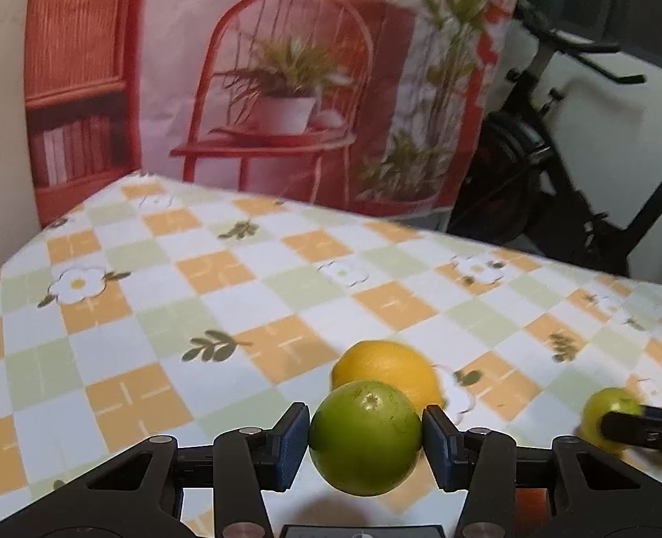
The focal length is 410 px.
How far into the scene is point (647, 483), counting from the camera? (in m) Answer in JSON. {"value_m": 0.055}
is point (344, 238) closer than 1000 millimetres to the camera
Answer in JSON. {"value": true}
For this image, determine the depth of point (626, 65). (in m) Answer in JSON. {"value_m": 1.054}
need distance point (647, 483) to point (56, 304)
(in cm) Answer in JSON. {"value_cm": 36.8}
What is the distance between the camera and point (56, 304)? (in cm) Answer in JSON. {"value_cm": 28.0}
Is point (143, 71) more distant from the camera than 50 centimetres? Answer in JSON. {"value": true}
